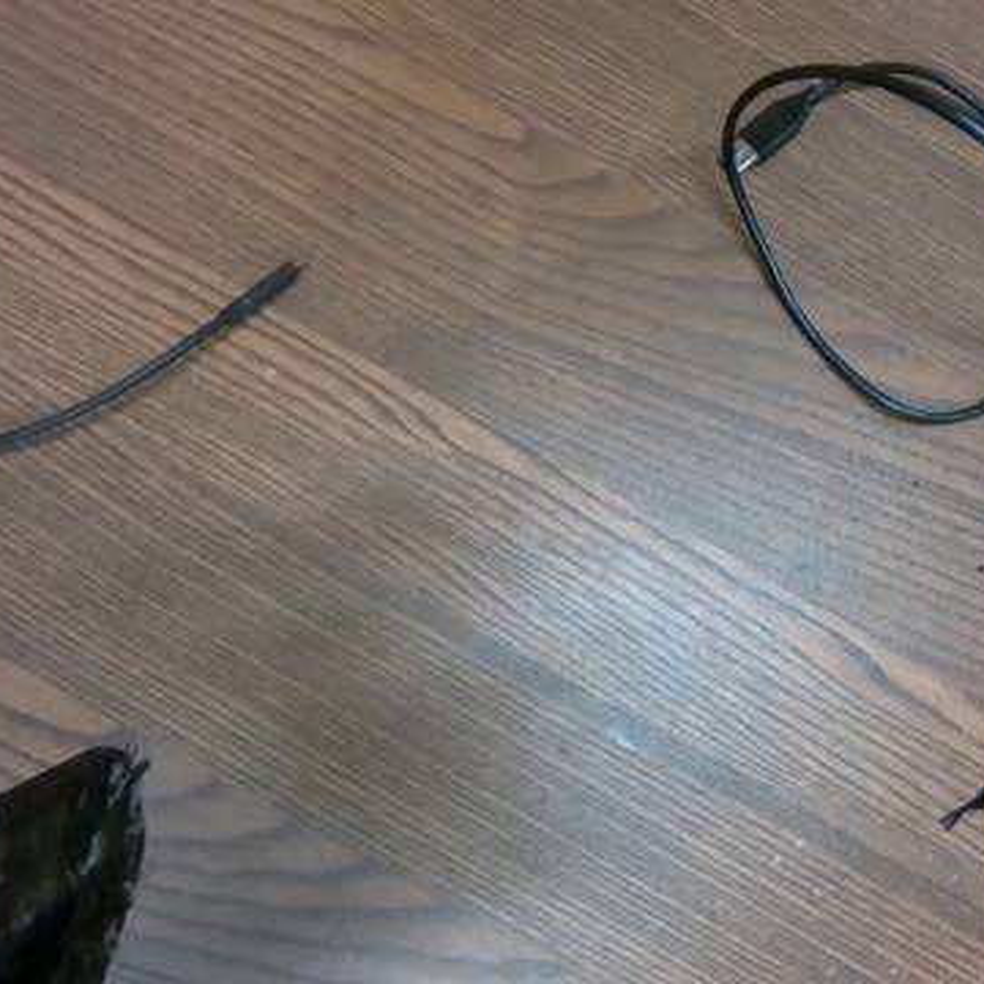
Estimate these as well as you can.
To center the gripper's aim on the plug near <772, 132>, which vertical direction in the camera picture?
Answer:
up
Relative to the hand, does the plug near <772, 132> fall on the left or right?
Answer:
right
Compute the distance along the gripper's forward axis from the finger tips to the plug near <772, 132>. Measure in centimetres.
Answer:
34.5 cm
